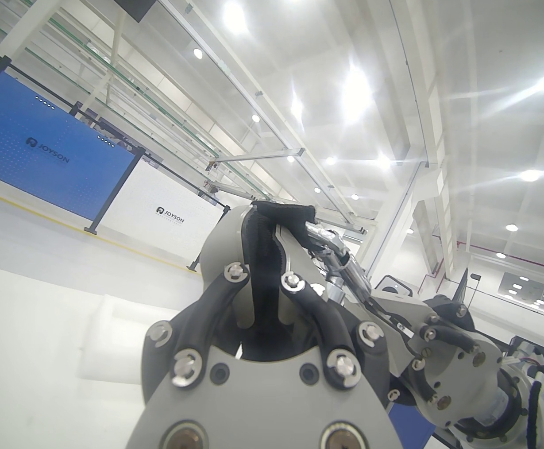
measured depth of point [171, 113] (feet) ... 20.7
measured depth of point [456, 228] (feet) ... 19.4
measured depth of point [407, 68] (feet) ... 10.5
